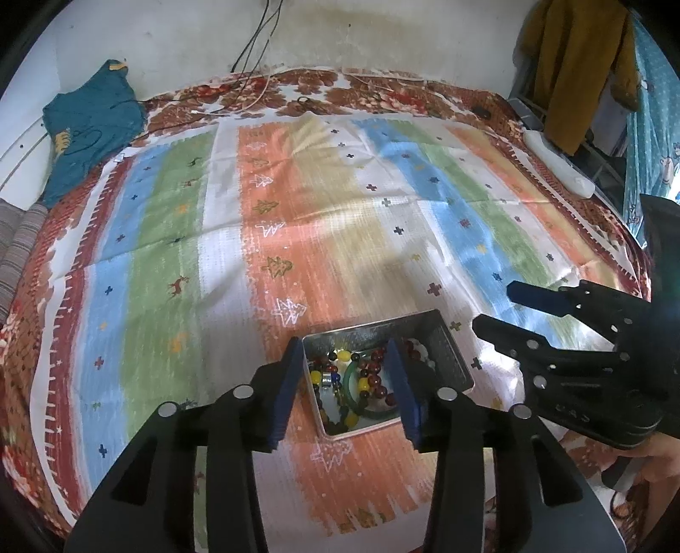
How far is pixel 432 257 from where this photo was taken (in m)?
0.372

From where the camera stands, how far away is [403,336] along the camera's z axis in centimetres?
27.5

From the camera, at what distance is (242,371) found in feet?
0.800

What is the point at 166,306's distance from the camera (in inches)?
10.82

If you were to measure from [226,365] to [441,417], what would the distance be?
0.779ft

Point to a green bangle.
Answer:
(366, 406)

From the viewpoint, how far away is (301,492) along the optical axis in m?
0.178

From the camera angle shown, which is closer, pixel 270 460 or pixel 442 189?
pixel 270 460

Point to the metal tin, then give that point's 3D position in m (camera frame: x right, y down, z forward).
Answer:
[442, 336], at (0.099, 0.056, 0.246)

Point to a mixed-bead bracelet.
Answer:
[336,379]

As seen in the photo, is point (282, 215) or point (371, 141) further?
point (371, 141)

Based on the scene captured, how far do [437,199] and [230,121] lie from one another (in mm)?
575

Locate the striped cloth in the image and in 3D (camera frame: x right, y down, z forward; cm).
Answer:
[170, 238], at (-26.5, -6.4, 33.1)

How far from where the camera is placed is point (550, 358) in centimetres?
9.9

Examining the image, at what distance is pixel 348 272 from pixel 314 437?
0.210m

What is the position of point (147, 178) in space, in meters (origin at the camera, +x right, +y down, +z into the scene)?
(-0.427, -0.221, 0.413)

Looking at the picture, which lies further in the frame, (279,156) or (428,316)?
(279,156)

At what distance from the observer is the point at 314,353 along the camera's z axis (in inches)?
9.89

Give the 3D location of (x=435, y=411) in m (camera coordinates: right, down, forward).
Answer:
(0.029, 0.041, 0.072)

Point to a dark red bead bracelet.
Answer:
[374,374]

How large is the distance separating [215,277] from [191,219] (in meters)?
0.134

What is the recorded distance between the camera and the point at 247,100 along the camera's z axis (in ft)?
2.105
